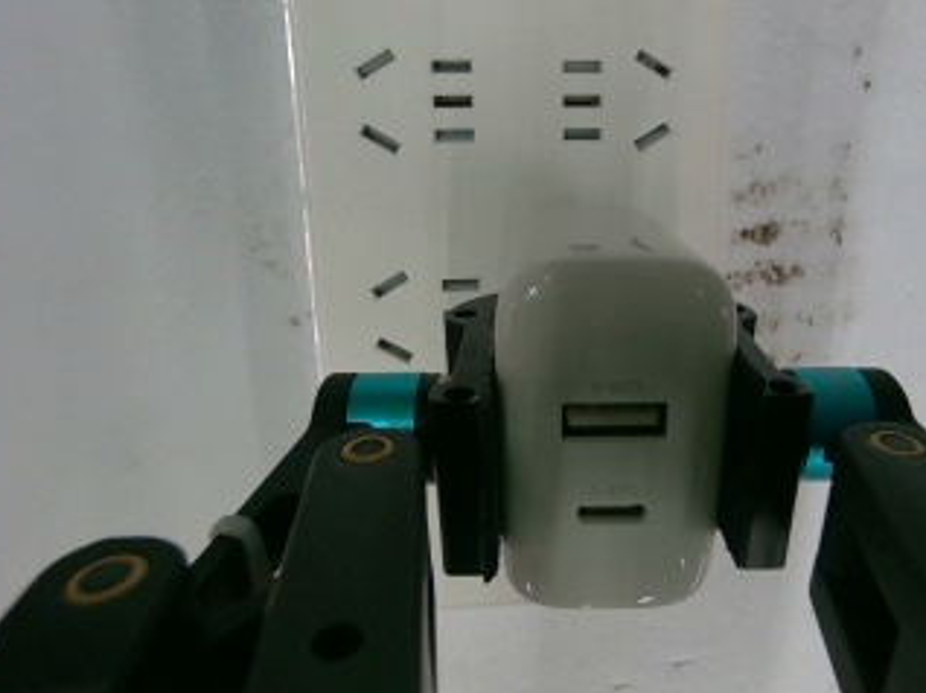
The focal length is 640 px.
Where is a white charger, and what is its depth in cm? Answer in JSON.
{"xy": [615, 327], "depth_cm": 8.4}
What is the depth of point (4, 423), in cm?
15.5
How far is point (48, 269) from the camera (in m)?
0.148
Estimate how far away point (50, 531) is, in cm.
16.2
